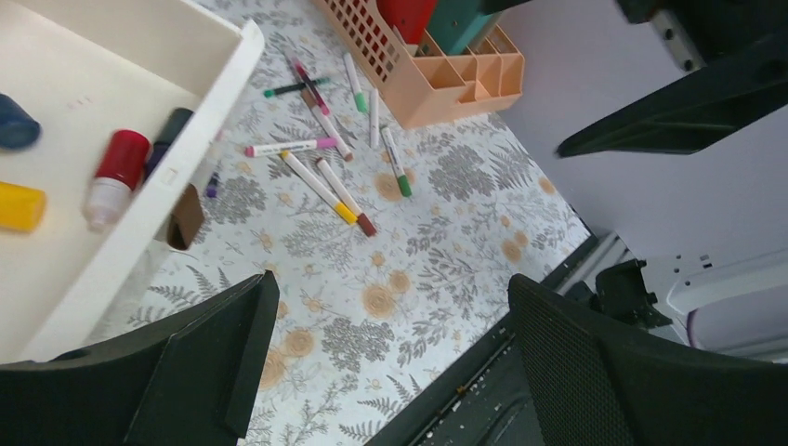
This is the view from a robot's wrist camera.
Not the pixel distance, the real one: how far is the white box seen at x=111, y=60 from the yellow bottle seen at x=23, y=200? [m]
0.122
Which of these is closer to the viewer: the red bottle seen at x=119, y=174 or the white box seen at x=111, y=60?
red bottle
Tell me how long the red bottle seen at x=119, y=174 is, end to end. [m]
0.059
